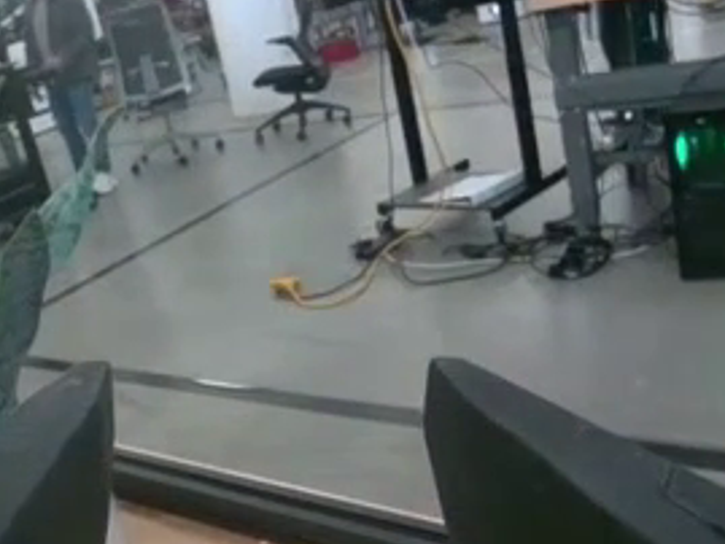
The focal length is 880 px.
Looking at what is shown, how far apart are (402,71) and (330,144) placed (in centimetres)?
183.7

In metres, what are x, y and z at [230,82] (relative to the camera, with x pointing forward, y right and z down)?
(5.704, -0.877, -1.254)

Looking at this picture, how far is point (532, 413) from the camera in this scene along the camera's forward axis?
9.3 cm

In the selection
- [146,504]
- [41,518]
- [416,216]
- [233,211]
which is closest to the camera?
[41,518]

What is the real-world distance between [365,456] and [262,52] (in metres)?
3.996

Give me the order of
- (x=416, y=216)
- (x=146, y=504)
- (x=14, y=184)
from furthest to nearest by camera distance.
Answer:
(x=14, y=184) > (x=416, y=216) > (x=146, y=504)

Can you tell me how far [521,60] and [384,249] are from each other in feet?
2.852

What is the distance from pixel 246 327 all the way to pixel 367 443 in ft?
3.146

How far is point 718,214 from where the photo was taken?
8.802 ft

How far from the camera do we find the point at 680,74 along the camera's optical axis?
8.945ft

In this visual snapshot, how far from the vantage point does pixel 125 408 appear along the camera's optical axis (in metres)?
2.677

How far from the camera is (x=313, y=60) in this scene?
569.0cm

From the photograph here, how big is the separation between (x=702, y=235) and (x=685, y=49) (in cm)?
91.0

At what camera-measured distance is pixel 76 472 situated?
0.081 meters

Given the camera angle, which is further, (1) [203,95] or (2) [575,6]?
(1) [203,95]

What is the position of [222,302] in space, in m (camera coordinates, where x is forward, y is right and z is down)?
(3.355, -0.546, 0.120)

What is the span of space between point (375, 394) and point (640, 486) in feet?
7.894

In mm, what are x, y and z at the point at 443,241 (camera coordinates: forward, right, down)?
(3544, 294, -122)

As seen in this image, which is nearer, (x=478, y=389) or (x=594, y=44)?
(x=478, y=389)

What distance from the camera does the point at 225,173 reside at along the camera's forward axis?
5.280 metres

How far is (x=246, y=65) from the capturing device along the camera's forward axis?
5.669m

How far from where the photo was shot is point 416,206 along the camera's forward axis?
345.8cm
